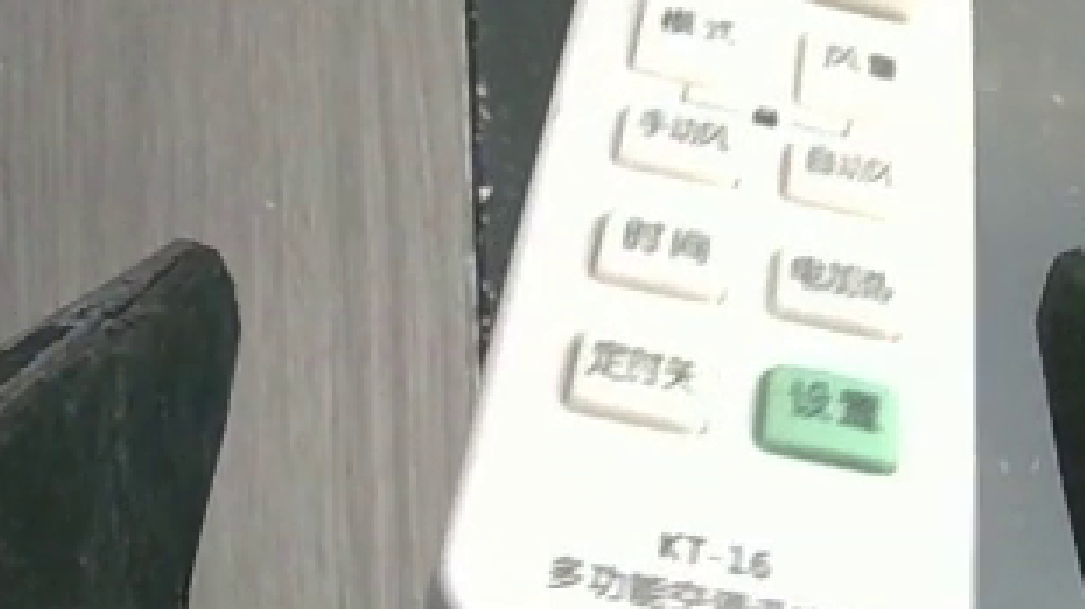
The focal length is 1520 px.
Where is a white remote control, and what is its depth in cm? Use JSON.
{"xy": [705, 589], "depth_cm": 9.7}
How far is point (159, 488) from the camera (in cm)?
12.6
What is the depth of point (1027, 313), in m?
0.519
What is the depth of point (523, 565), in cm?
9.6
